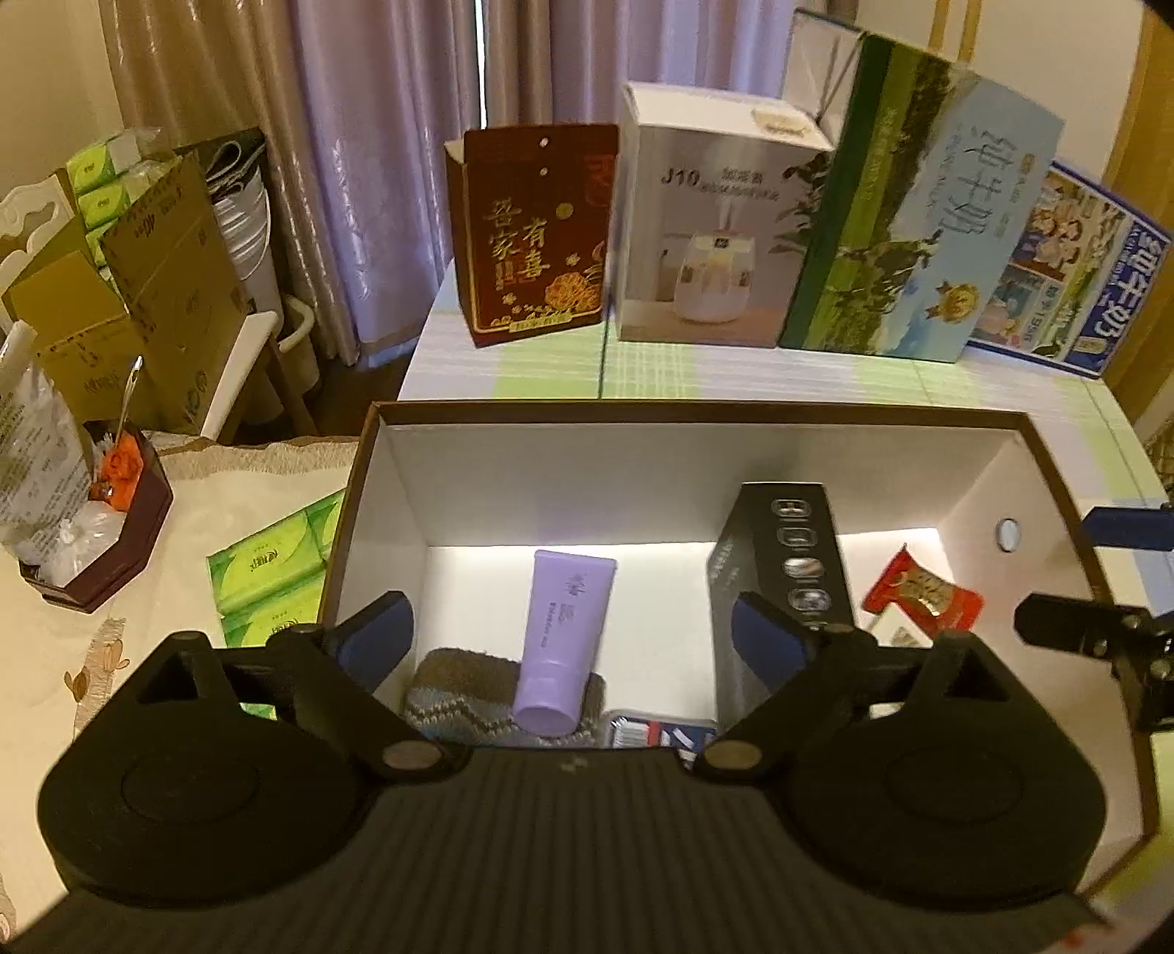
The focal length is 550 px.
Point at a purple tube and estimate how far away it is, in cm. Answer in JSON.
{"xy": [572, 588], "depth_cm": 27.4}
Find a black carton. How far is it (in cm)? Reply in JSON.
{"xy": [776, 555], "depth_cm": 22.0}
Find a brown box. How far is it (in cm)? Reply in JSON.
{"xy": [527, 190], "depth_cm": 32.9}
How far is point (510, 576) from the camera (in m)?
0.299
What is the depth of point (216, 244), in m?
0.867
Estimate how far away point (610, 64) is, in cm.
96.1
